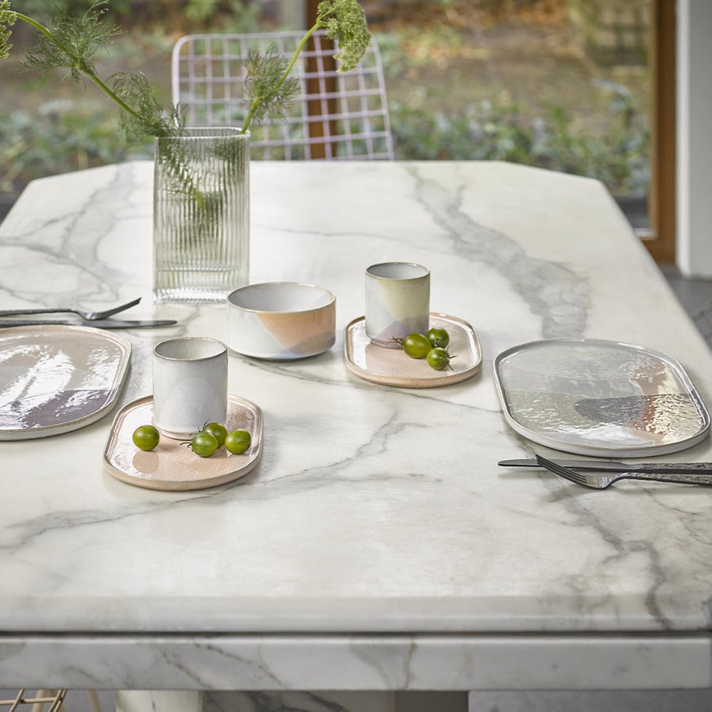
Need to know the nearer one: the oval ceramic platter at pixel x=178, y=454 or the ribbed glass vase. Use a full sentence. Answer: Comparing the oval ceramic platter at pixel x=178, y=454 and the ribbed glass vase, the smaller distance from the camera belongs to the oval ceramic platter.
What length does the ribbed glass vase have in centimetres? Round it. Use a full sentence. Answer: In the real world, the longest dimension of the ribbed glass vase is about 21 cm.
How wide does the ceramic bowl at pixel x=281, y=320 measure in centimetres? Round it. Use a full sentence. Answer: To grasp the ceramic bowl at pixel x=281, y=320, the gripper must open about 12 cm.
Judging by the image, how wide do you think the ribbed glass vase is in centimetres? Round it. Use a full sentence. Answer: The span of the ribbed glass vase from edge to edge is 11 cm.
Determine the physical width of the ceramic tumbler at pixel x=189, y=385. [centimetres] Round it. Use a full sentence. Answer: Measured across, the ceramic tumbler at pixel x=189, y=385 comes to 7 cm.
